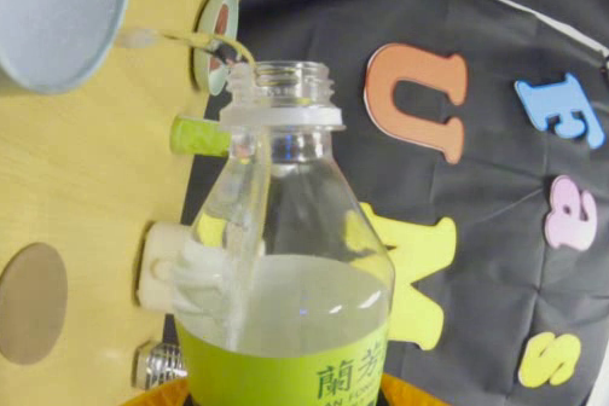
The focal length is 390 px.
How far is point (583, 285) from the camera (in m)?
0.899
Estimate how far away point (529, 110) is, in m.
0.890
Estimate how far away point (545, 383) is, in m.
0.857
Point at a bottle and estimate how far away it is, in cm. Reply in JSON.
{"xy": [283, 271], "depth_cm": 9.0}
